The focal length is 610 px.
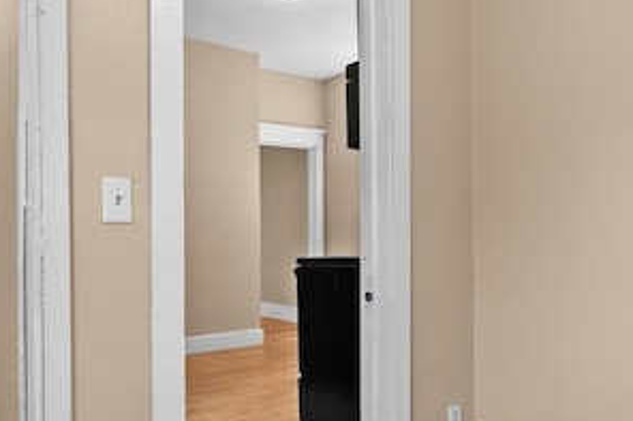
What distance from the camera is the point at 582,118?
2.35 m

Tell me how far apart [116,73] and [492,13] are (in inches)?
66.6

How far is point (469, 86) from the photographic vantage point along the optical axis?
276cm

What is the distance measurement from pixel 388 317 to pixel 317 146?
4.46m

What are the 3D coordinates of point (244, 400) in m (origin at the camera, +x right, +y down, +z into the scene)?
(-0.43, 1.19, 3.82)

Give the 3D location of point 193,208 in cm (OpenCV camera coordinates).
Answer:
(-103, -1, 535)

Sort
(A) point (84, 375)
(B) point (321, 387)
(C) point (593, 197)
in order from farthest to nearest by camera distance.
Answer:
(B) point (321, 387) → (C) point (593, 197) → (A) point (84, 375)

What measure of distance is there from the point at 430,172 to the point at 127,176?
131cm

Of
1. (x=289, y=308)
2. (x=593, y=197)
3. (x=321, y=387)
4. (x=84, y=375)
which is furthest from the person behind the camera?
(x=289, y=308)

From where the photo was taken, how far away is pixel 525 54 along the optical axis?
2.55 meters

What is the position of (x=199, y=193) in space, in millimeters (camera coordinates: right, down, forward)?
(-982, -139, 5407)

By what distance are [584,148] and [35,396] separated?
2.05 m

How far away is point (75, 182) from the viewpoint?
1708 mm

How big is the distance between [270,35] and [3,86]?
326 centimetres

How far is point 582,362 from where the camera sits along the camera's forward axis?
2332 millimetres

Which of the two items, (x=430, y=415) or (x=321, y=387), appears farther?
(x=321, y=387)

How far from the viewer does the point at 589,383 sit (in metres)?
2.31

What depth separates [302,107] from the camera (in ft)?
21.5

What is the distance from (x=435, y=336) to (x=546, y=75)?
1183 mm

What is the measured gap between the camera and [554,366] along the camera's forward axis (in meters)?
2.42

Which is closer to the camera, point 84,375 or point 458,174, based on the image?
point 84,375

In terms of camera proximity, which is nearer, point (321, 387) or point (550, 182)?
point (550, 182)

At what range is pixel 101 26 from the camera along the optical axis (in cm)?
177
